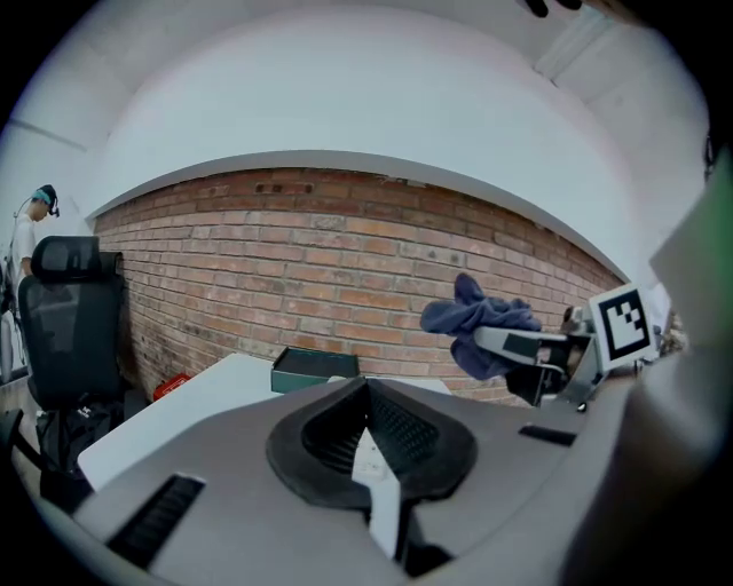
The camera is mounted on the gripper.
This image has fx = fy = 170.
nearer item, the cloth seen at (478,321) vs the spot at pixel (300,396): spot at pixel (300,396)
the spot at pixel (293,189) depth estimate (centimetres): 53.4
larger camera distance the spot at pixel (238,174) or the spot at pixel (323,414): spot at pixel (238,174)
lens-to-spot at pixel (254,224) distance (centimetres): 54.2
